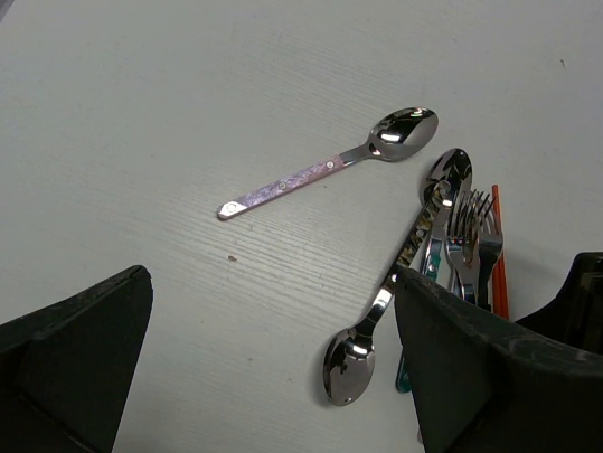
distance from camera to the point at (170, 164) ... 357 millimetres.
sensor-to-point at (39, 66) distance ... 354 millimetres.
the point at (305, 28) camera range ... 413 millimetres.
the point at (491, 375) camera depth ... 79 millimetres.
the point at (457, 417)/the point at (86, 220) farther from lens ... The point at (86, 220).
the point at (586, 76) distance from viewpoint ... 471 millimetres.
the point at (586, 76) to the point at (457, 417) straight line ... 503 millimetres.
